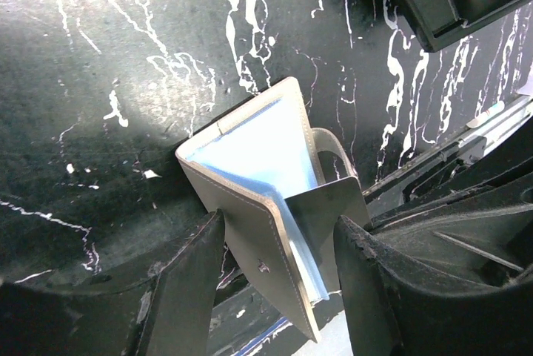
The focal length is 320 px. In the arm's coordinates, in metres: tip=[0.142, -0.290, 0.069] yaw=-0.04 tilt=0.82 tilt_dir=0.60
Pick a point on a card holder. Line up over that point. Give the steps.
Card holder: at (260, 181)
Where the gripper would land: (215, 182)
Offset right in the picture ≈ 0.021 m
Offset up in the picture ≈ 0.000 m
Picture right, in the arm's axes = (cos(yaw), sin(yaw)) = (cos(-0.04), sin(-0.04)) = (0.999, -0.040)
Picture up, in the arm's axes = (-sin(yaw), cos(yaw)) = (0.040, 0.999)
Move = offset right × picture right + offset up × picture up = 0.021 × (0.999, -0.040) + 0.000 × (0.040, 0.999) = (0.021, -0.001) m
New position = tip + move = (0.142, -0.290) + (0.021, -0.001) = (0.163, -0.291) m
Length of the move = √(0.021² + (-0.001)²) = 0.021 m
Already lined up (within 0.02 m)? 0.021 ≥ 0.02, so no
